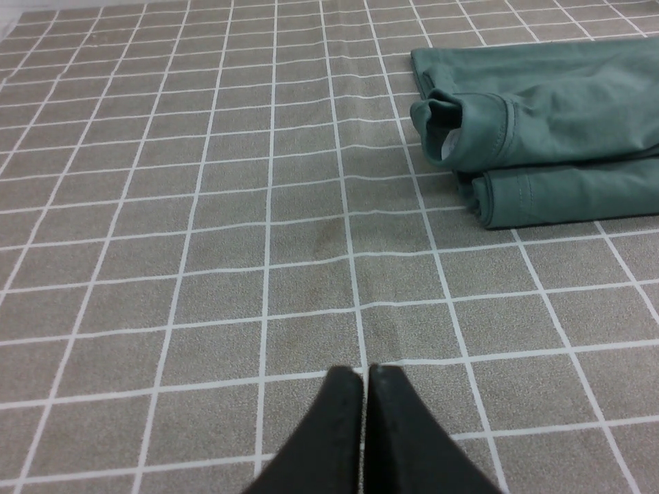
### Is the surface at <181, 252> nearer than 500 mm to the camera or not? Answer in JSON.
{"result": true}

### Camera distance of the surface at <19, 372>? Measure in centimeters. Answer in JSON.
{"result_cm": 30.4}

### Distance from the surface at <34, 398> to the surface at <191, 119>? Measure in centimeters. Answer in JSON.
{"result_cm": 27.0}

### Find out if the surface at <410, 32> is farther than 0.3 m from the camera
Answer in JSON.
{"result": true}

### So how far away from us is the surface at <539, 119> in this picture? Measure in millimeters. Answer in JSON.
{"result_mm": 349}

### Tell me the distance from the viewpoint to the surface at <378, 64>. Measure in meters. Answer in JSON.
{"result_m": 0.559}

